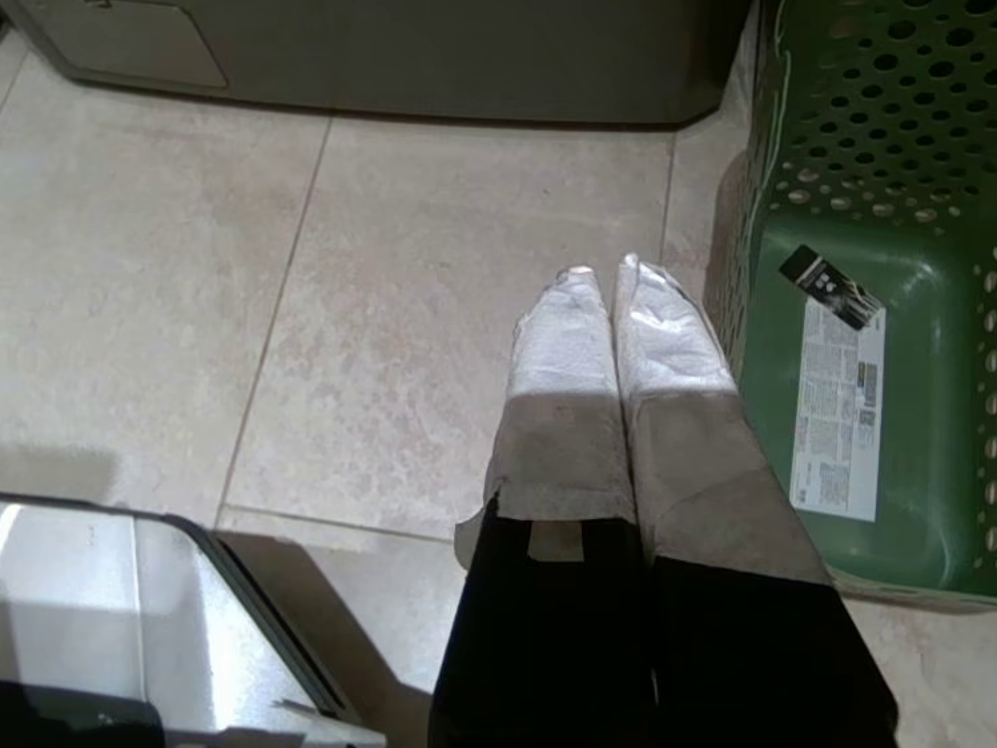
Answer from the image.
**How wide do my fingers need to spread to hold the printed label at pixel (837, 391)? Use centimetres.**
7.4 centimetres

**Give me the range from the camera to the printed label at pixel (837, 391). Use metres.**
0.743 metres

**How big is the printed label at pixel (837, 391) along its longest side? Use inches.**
6.8 inches

